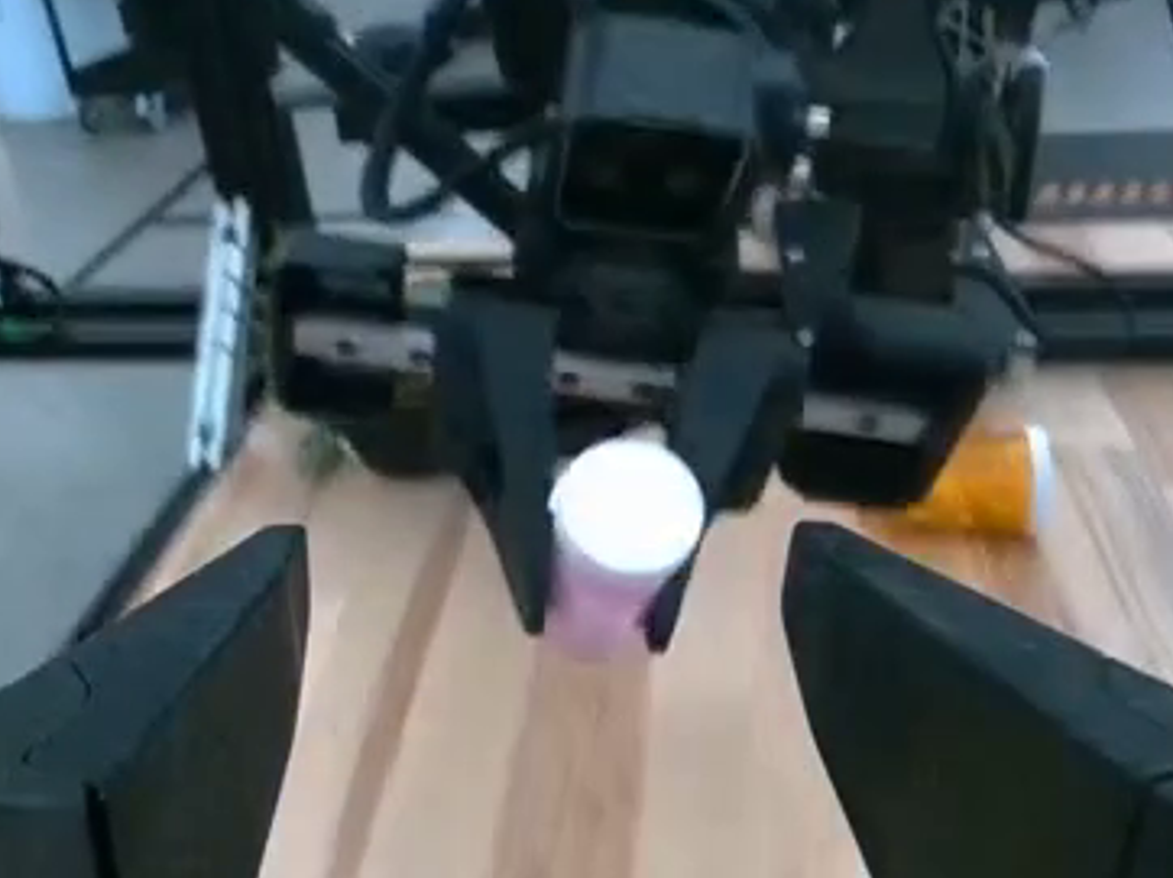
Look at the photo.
will need to grip the pink bottle near (623, 500), how wide is it
Measure in millimeters.
Answer: Around 24 millimetres across.
the depth at the pink bottle near (623, 500)? Measure in millimeters.
Answer: I'd estimate 191 millimetres.
